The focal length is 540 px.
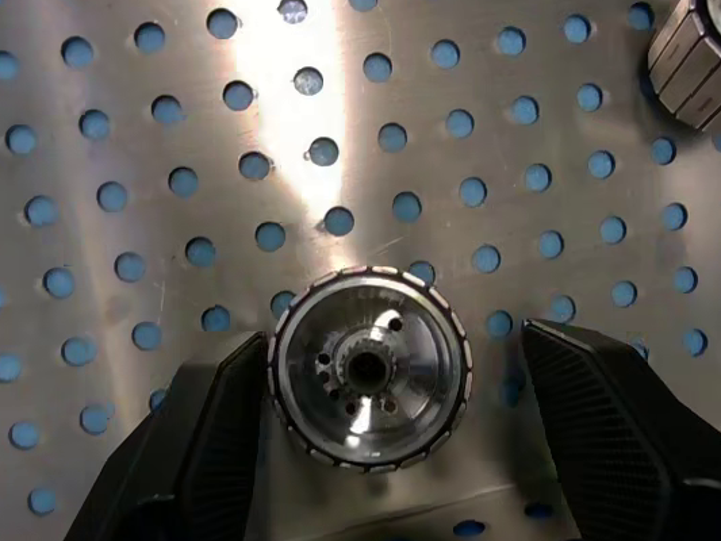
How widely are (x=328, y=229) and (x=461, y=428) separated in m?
0.049

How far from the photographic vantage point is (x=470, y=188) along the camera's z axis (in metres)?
0.112

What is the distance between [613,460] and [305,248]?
0.217ft

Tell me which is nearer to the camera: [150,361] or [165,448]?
[165,448]

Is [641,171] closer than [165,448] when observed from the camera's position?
No

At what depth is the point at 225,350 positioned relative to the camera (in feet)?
0.308

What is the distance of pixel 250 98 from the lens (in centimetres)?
11.0

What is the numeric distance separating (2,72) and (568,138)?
0.387 ft

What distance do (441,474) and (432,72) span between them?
8.3 cm

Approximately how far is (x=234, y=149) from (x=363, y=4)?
0.133 ft

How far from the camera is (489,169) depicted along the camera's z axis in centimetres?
11.2

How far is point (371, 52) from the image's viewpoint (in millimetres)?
111

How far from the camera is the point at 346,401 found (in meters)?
0.101

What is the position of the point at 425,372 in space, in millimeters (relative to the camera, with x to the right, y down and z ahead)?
(12, 19, 101)

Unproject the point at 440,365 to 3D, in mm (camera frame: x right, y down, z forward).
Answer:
(15, 18, 101)

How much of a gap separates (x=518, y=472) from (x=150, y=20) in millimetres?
120

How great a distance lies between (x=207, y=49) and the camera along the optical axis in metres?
0.109

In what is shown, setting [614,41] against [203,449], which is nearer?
[203,449]

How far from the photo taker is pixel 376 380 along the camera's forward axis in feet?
0.328

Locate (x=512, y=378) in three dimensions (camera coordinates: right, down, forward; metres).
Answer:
(0.032, 0.023, 0.112)

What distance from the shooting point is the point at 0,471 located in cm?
10.6
